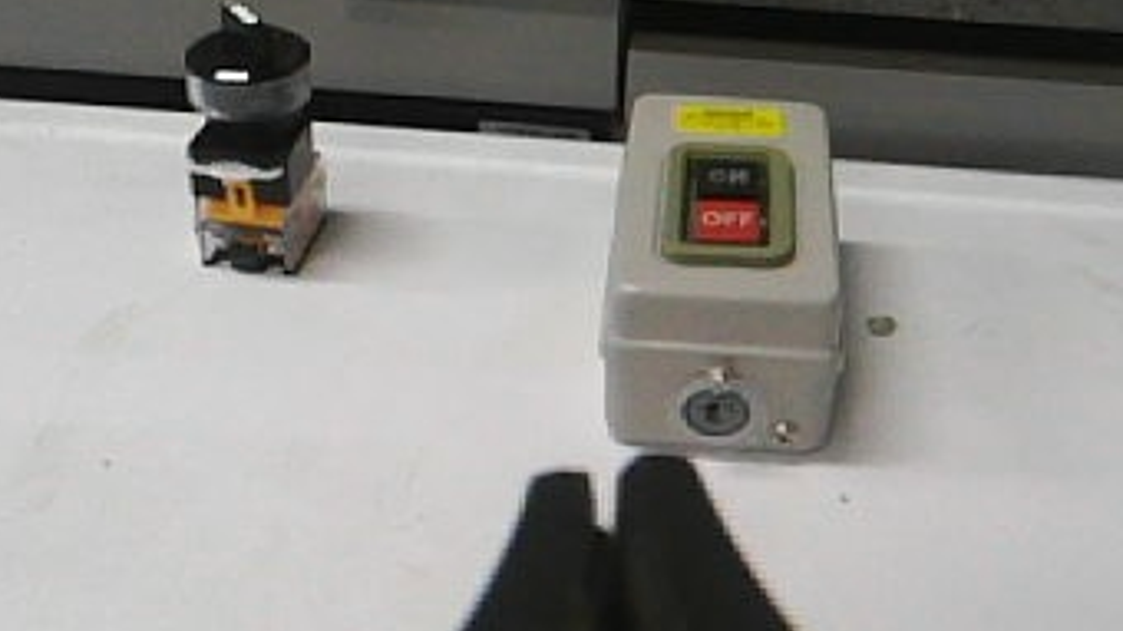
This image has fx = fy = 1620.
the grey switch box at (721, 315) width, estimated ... 6 centimetres
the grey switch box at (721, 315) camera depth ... 39 centimetres
